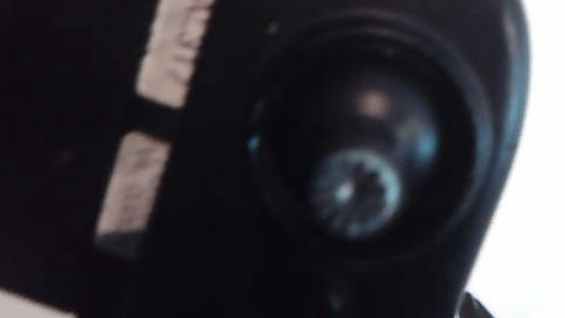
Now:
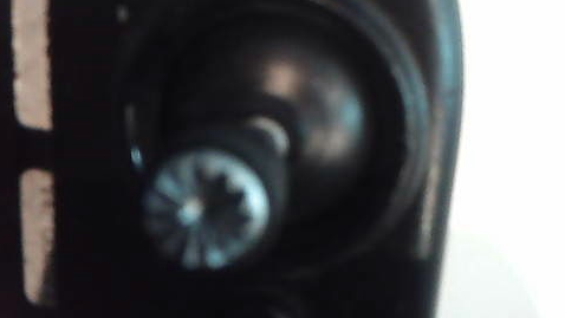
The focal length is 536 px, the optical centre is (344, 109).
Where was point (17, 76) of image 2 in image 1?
[147, 52]
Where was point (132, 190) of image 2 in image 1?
[239, 166]
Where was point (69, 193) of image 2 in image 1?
[182, 158]
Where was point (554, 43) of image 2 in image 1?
out of view
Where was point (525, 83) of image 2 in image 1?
[549, 133]
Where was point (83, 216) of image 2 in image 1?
[190, 180]
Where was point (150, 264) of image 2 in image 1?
[240, 229]
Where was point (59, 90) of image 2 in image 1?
[194, 72]
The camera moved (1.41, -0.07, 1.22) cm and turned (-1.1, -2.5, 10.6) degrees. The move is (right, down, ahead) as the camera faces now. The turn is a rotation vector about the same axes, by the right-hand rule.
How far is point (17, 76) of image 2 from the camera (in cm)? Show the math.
Match in image 1: (147, 52)
Lens distortion: small
Without the rotation = (147, 52) rotated by (1.1, 2.5, -10.6) degrees = (165, 77)
Shift in x = 165 - 17 = 148 px
Pixels from centre = 165 - 344 = -179 px
Depth = (focal length · move right - pixels from centre · move ahead) / shift = (536 · 1.41 - (-179) · 1.22) / 148 = (755.76 - (-218.38)) / 148 = 974.14 / 148 = 6.6 cm
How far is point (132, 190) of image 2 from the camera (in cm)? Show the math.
Match in image 1: (239, 166)
Lens distortion: small
Without the rotation = (239, 166) rotated by (1.1, 2.5, -10.6) degrees = (274, 171)
Shift in x = 274 - 132 = 142 px
Pixels from centre = 274 - 344 = -70 px
Depth = (focal length · move right - pixels from centre · move ahead) / shift = (536 · 1.41 - (-70) · 1.22) / 142 = (755.76 - (-85.4)) / 142 = 841.16 / 142 = 5.9 cm
